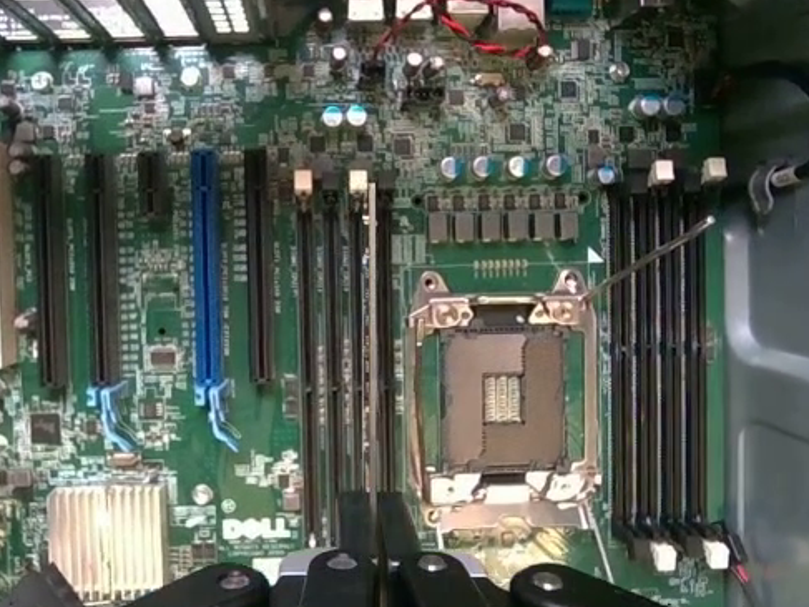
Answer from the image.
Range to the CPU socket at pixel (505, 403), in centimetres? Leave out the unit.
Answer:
26.1
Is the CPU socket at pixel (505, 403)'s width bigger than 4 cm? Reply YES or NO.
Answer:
YES.
